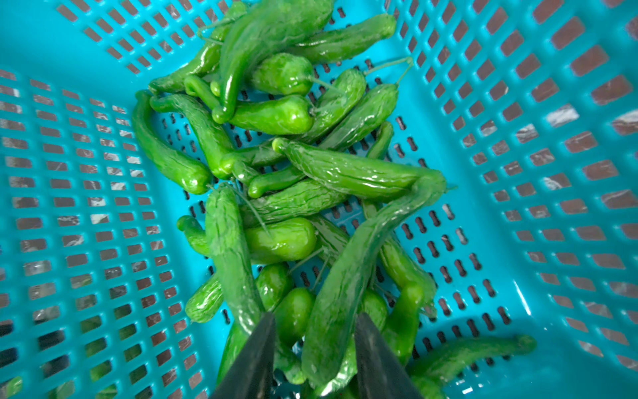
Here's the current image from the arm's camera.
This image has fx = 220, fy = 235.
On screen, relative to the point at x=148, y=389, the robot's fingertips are higher.
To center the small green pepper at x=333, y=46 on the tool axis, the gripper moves 1 centimeter to the right and 10 centimeters up.
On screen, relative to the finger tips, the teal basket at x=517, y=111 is higher.
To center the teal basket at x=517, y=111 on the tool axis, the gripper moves 9 centimeters to the right and 7 centimeters up.
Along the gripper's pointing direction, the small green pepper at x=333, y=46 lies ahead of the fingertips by 11 centimeters.
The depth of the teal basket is 10 centimeters.
